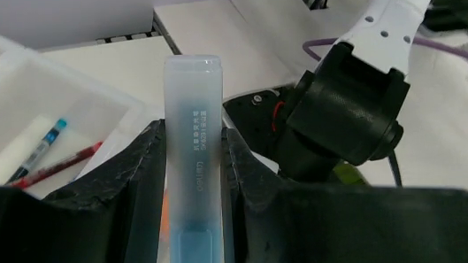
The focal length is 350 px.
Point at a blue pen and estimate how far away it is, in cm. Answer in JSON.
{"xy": [47, 141], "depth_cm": 32.3}
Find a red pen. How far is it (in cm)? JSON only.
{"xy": [29, 177], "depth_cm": 29.0}
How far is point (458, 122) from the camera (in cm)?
49.5
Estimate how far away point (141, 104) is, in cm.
29.1
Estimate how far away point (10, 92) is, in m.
0.292
